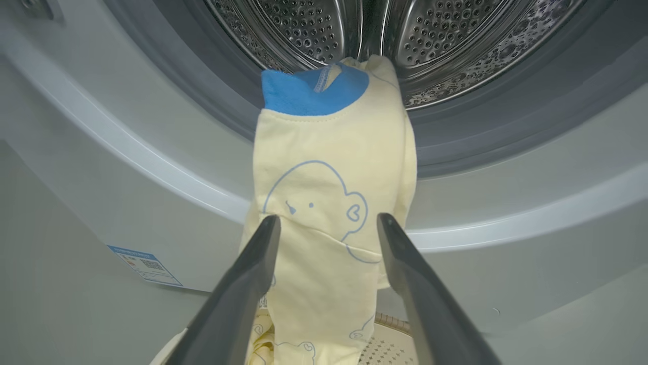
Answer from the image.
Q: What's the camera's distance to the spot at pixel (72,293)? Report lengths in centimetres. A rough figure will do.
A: Roughly 35 centimetres.
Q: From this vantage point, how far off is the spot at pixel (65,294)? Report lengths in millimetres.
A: Roughly 347 millimetres.
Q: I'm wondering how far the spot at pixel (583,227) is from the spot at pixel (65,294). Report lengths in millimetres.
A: Roughly 595 millimetres.
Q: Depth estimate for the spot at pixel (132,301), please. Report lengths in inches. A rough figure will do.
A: Roughly 14 inches.
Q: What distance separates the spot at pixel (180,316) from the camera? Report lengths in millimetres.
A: Roughly 337 millimetres.
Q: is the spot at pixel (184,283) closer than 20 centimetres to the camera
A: Nope.
